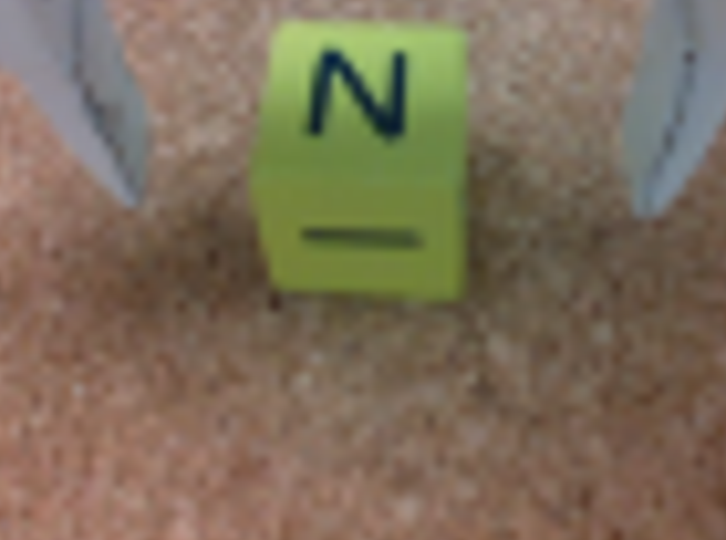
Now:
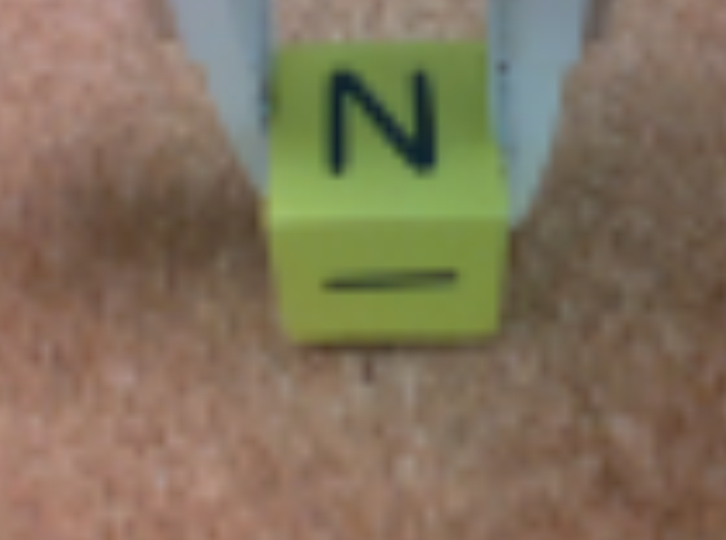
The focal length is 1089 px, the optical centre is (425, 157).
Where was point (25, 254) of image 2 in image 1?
out of view
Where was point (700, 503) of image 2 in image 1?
[563, 411]
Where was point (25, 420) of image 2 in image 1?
out of view
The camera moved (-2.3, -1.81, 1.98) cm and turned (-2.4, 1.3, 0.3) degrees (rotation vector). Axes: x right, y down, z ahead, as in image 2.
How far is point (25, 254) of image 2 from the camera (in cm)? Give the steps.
Match in image 1: out of view, so can't triangulate
Depth by eye ~ 19.9 cm
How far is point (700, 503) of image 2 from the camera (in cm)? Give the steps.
Match in image 1: (563, 411)
Lens distortion: small
With the camera's turn undone = (563, 411) rotated by (2.4, -1.3, -0.3) degrees = (538, 362)
Parallax in x = 538 - 700 = -162 px
Pixels from centre = 538 - 425 = 113 px
Depth = (focal length * move right - pixels from centre * move ahead) / parallax = (1089 * (-2.3) - 113 * 1.98) / (-162) = (-2504.7 - 223.74) / (-162) = -2728.44 / (-162) = 16.8 cm
